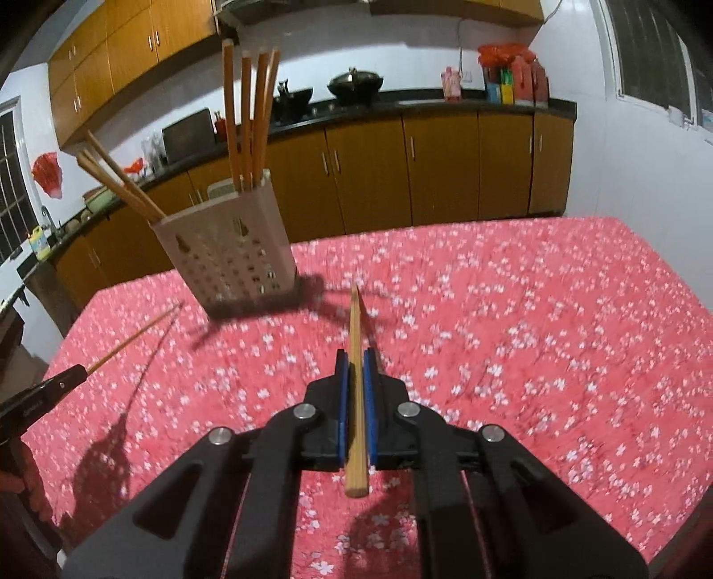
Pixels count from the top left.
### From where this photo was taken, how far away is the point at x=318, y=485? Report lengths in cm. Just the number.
15.6

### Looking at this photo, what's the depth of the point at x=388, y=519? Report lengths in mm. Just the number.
130

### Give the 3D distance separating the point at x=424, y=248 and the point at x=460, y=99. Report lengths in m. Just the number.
1.655

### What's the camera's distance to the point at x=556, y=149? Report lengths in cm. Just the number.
118.5

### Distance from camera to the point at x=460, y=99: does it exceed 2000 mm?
No

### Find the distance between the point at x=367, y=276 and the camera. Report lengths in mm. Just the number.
332

